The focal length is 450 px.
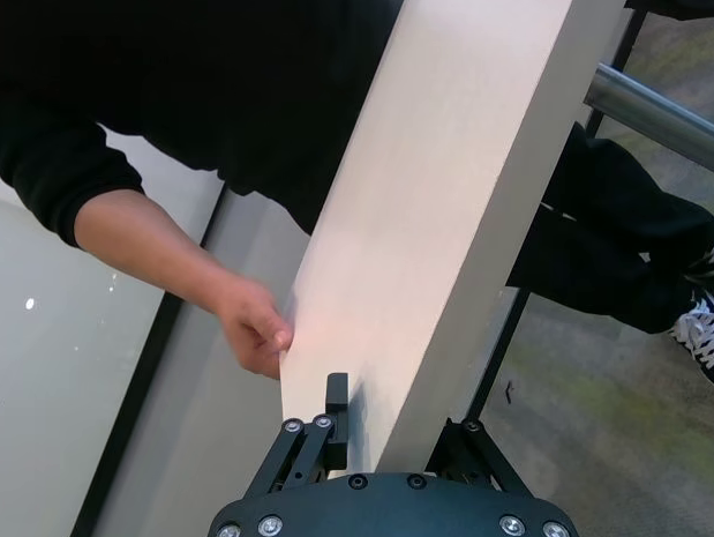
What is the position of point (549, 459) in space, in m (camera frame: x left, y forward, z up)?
(-0.532, 1.247, -0.526)

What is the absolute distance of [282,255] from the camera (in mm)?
1457

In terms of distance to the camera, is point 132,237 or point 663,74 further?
point 663,74

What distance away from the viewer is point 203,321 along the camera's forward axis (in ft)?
4.646

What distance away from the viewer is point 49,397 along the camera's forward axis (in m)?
1.333

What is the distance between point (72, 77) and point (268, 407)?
120.0cm

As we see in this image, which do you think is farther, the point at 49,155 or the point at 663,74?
the point at 663,74

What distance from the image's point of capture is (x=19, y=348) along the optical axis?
1.292m

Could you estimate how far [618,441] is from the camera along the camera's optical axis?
1067mm

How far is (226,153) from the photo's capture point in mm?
611

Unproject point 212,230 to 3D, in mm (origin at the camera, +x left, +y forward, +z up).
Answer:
(450, 1404, 119)

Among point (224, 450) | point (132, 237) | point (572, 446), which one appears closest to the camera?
point (132, 237)

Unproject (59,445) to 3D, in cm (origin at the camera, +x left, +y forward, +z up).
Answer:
(91.1, 136.0, -54.0)

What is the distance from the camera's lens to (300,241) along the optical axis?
146.0 cm

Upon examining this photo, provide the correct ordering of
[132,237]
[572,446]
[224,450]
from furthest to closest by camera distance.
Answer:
[224,450], [572,446], [132,237]

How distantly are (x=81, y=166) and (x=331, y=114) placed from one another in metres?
0.313

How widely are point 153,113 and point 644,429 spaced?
1.156m

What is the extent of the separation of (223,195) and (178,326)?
431 millimetres

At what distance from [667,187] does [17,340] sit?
1.895 metres

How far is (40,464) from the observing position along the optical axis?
1356mm

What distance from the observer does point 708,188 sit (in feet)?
3.668

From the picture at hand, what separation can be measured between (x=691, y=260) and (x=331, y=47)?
82.4cm
